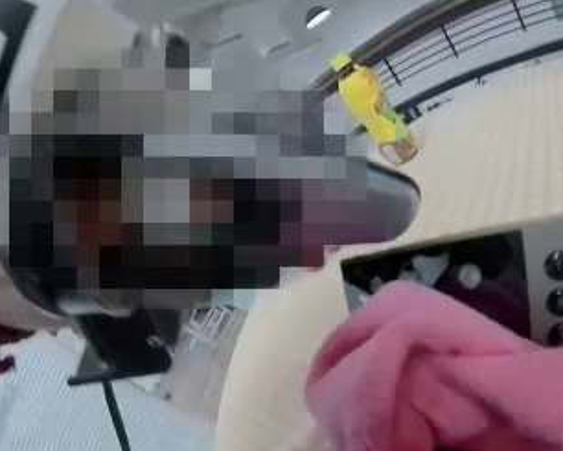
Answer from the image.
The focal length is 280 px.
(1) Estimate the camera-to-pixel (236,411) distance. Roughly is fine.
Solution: 39 cm
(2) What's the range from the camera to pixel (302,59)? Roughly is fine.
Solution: 494 cm
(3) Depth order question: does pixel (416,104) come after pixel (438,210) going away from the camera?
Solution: yes
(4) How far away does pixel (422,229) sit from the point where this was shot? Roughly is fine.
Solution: 32 cm
